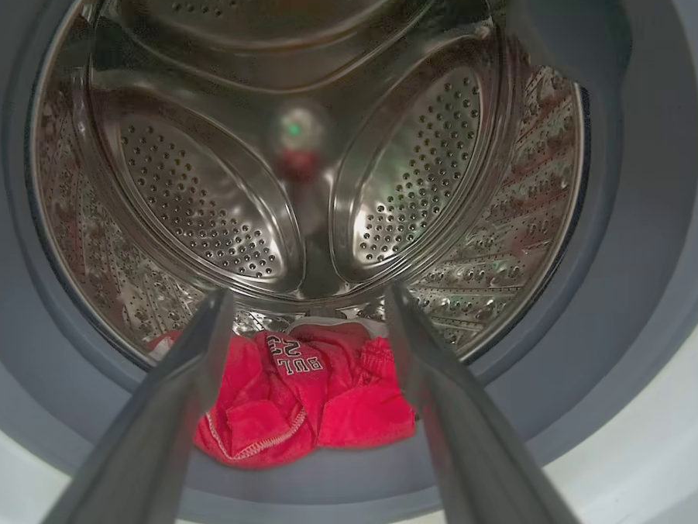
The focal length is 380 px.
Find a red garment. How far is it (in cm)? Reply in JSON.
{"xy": [309, 397], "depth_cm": 25.3}
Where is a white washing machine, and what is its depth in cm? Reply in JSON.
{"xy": [653, 408], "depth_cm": 19.6}
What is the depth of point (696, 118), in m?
0.12
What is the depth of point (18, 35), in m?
0.14
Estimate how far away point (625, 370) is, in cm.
16.9
